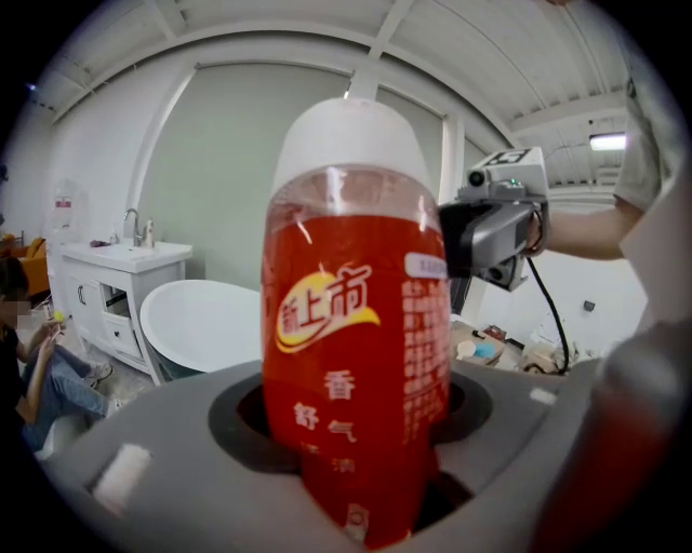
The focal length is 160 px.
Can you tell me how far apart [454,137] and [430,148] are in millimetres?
279

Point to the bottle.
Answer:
[356,323]

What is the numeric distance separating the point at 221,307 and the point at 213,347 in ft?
0.72

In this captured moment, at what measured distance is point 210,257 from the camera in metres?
0.93

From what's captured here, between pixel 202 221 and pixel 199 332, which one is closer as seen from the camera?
pixel 199 332

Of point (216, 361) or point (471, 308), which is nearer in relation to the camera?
point (216, 361)

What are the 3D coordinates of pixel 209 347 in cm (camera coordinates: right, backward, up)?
(-70.6, -64.4, -37.1)

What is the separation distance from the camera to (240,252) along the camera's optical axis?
98.8 centimetres

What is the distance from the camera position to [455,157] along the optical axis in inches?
44.06

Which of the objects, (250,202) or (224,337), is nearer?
(224,337)

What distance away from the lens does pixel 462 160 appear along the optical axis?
1.12 meters

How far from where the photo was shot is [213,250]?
930mm

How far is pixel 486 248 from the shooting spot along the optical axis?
77 millimetres

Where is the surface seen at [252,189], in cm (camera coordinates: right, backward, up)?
(-63.4, -92.5, 57.0)

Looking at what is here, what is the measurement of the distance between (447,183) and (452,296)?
1.37 metres

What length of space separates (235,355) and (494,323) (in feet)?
9.02

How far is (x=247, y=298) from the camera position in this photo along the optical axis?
0.87 meters

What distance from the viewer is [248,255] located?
3.303 ft
